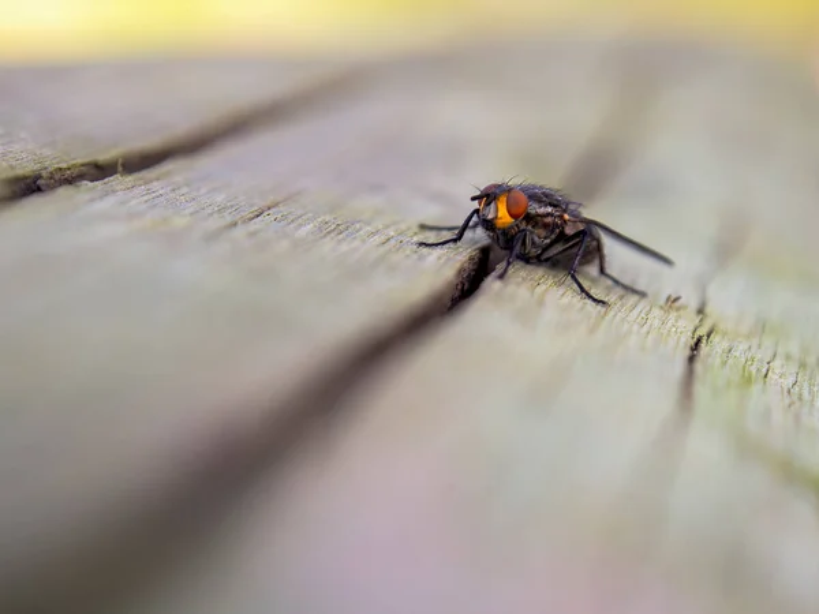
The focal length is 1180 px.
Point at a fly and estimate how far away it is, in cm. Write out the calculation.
Location: (543, 232)
Edges: (423, 224), (672, 265)
Size in the image = √((672 − 423)² + (265 − 224)²) = 252 px
Real size ≈ 1.0 cm
Distance = focal length × real size / size in the image = 1180 × 1.0 / 252 = 4.7 cm
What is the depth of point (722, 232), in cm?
4.7
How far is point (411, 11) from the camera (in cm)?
6.2
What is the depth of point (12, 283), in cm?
3.2
